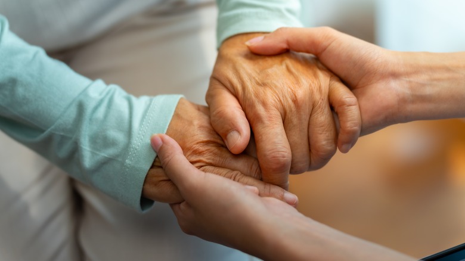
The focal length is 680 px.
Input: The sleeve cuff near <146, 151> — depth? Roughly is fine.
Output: 560 millimeters.
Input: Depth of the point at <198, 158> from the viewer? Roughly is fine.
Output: 565 millimeters.
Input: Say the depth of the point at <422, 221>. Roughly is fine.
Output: 618 millimeters.
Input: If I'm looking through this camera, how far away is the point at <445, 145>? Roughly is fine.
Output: 685 millimeters.
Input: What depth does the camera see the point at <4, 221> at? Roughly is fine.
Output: 605 millimeters.
